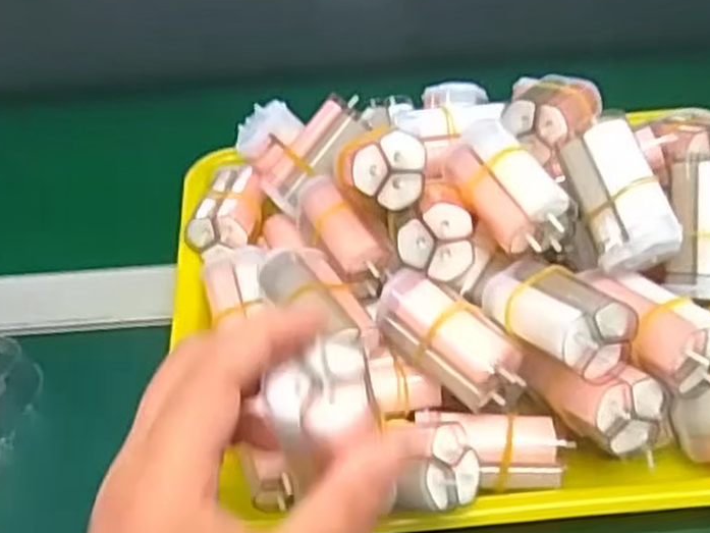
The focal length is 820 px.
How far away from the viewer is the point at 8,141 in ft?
5.88

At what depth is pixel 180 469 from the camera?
8.98 inches

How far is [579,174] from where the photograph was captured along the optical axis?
0.37m

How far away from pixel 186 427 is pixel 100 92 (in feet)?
5.69

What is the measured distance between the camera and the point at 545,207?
0.35 m

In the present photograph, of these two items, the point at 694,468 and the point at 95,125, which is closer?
the point at 694,468

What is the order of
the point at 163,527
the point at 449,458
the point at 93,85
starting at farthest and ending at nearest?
the point at 93,85 > the point at 449,458 > the point at 163,527

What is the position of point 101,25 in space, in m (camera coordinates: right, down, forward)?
(-0.534, -0.506, 1.717)

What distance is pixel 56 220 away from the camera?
6.249ft

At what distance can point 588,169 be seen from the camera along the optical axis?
363 millimetres

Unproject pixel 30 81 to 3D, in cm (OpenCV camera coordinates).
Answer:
(-69.4, -39.6, 174.1)

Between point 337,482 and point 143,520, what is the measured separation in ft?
0.18

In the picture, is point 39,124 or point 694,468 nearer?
point 694,468

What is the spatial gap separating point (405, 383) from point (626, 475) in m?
0.11

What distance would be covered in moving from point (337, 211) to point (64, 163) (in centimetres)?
162.1

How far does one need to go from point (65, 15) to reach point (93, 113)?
24.1 cm

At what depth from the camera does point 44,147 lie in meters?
1.84

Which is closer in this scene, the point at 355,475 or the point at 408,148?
the point at 355,475

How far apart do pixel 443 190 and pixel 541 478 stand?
0.14m

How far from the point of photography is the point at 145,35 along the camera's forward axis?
1773 mm

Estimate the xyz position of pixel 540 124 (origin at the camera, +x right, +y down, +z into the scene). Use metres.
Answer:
(0.091, -0.070, 0.403)

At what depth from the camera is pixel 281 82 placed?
6.316ft

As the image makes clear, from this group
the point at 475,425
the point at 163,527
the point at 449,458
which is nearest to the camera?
the point at 163,527
